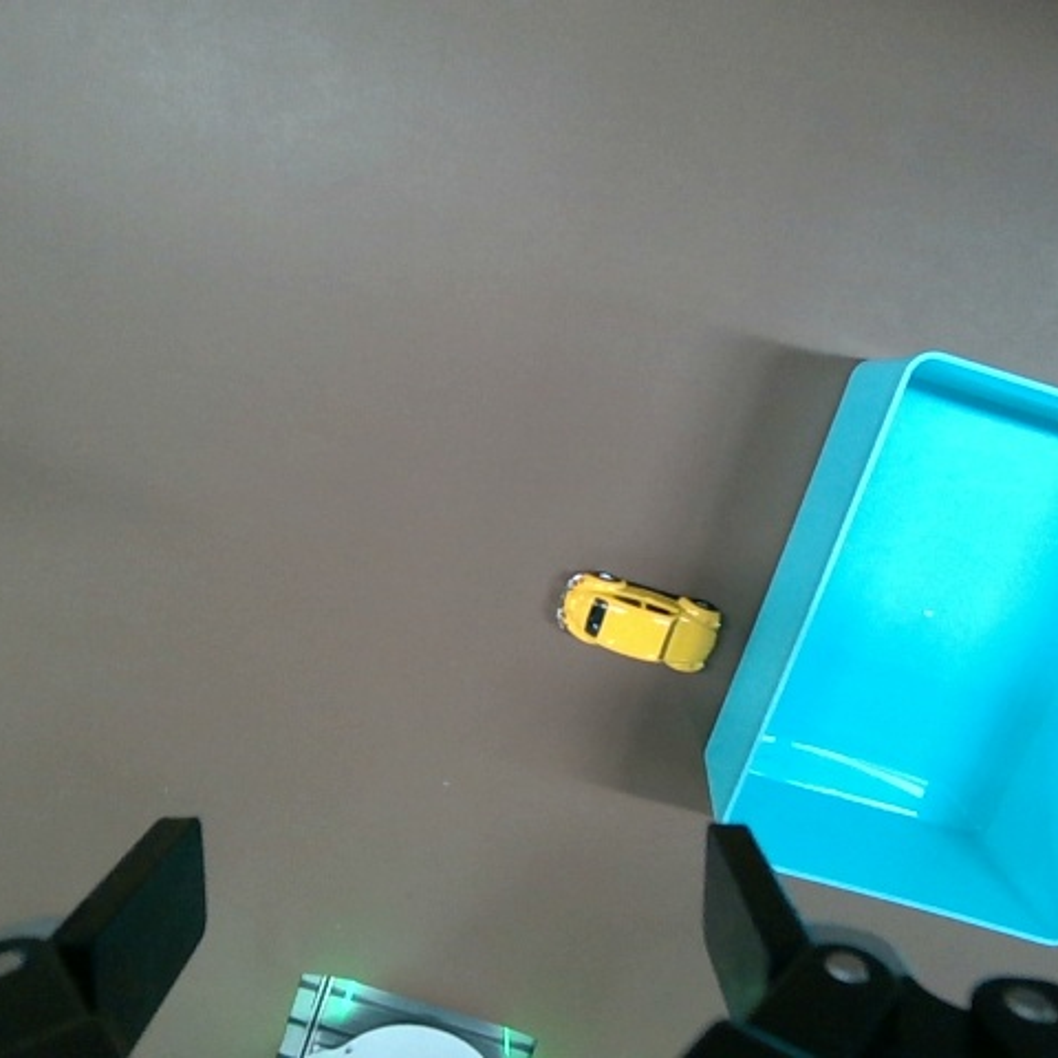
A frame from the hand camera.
What's the overall length of the yellow beetle car? Measure in cm. Roughly is fine. Say it as you would aloud. Eleven centimetres.
How far should the jaws open to grab the yellow beetle car? Measure in cm. Roughly is fine. Say it as you would aloud. Five centimetres.
